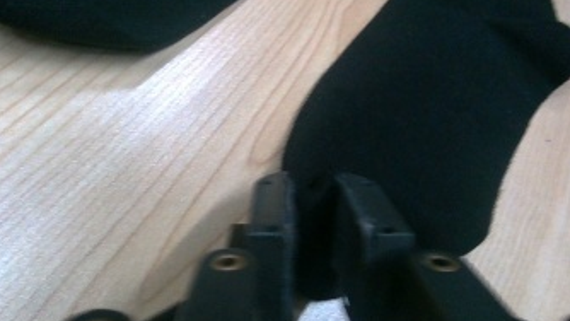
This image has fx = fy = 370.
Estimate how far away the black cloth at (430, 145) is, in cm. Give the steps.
Real span ~ 7.5 cm
Endpoints: (322, 79), (496, 185)
Apparent span = sqrt((496 - 322)**2 + (185 - 79)**2) = 204 px
Distance = focal length * real span / apparent span = 370 * 7.5 / 204 = 13.6 cm
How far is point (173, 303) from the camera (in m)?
0.097
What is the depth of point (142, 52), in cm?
11.9
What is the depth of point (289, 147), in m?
0.120
